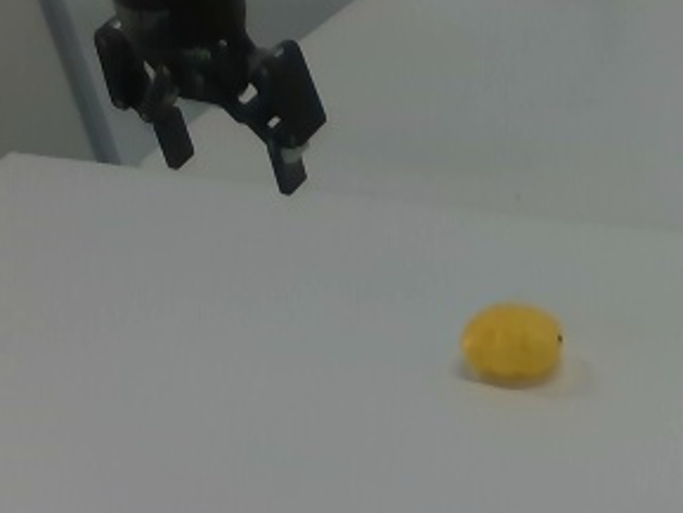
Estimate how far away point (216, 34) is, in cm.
83.7
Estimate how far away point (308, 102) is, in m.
0.870
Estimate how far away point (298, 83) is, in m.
0.857
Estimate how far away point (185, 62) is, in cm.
87.2
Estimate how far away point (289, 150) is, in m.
0.886
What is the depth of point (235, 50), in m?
0.850
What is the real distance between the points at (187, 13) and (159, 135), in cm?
13.2
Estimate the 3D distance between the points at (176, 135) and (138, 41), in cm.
11.3
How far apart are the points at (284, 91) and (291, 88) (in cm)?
0.7
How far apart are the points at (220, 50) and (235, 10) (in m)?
0.025
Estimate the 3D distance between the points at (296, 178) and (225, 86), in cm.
7.4
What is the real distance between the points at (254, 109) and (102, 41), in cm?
11.0
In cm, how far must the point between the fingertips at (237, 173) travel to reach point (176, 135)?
4.9
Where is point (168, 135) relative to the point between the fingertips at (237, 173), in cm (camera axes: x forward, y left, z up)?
0.0, 4.5, 2.5
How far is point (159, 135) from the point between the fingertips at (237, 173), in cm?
5.6
